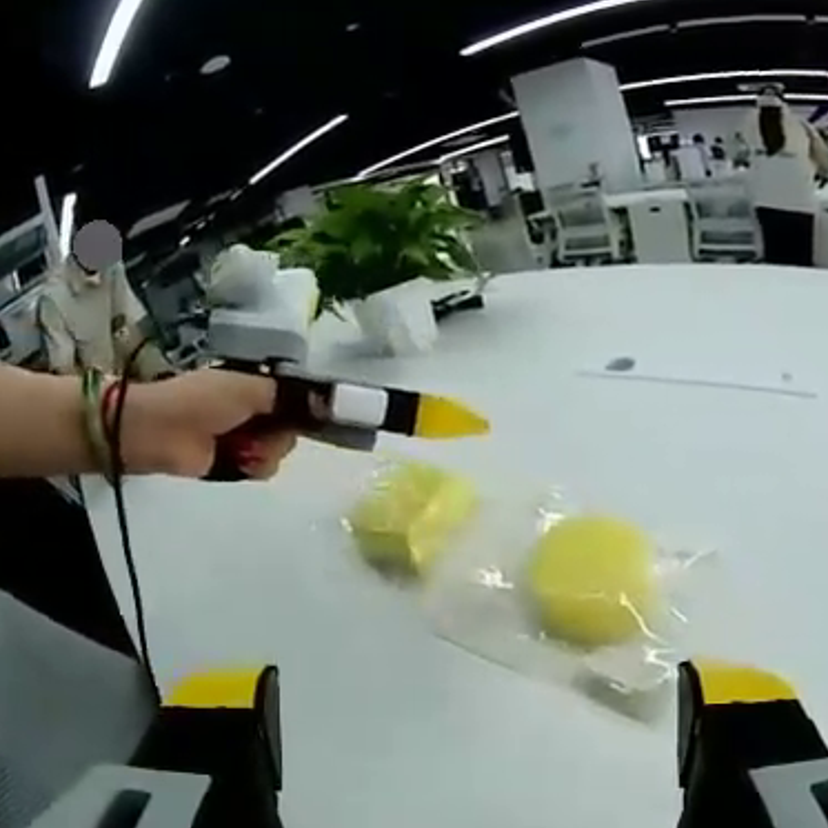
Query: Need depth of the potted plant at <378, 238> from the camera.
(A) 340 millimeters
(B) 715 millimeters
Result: (B) 715 millimeters
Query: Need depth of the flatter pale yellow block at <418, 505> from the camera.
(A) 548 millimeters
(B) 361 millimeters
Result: (B) 361 millimeters
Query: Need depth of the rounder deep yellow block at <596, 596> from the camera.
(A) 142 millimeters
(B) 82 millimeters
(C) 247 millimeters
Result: (C) 247 millimeters
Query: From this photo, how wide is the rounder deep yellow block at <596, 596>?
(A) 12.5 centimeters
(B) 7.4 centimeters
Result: (B) 7.4 centimeters
